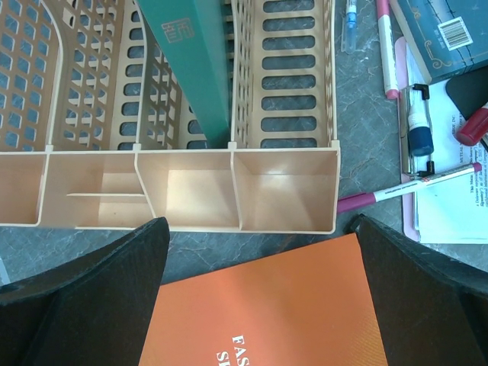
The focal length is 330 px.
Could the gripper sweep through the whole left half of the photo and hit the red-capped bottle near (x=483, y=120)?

No

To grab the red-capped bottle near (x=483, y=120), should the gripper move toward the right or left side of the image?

Right

